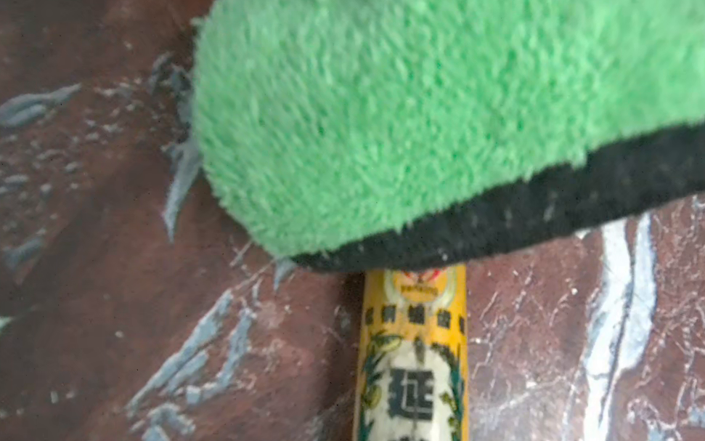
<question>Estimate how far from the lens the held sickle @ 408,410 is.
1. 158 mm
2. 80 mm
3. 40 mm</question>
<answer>2.</answer>
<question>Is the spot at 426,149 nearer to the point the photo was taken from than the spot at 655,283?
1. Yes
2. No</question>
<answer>1.</answer>
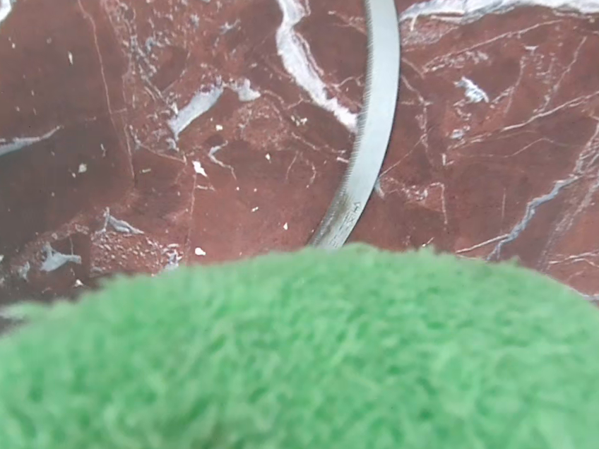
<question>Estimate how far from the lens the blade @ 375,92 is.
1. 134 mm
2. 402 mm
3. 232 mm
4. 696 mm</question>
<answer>3.</answer>
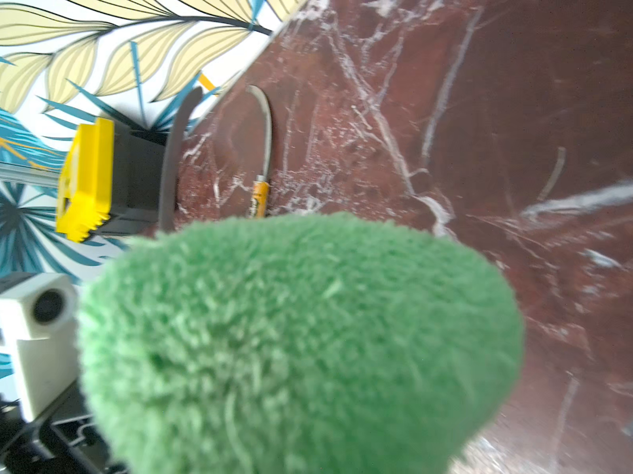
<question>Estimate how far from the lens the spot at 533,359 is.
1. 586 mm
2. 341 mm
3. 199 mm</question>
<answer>3.</answer>
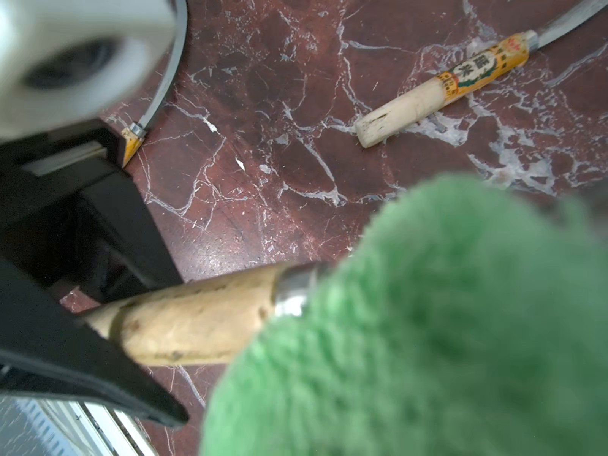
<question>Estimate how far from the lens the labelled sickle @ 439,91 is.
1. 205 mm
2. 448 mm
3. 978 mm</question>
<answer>1.</answer>
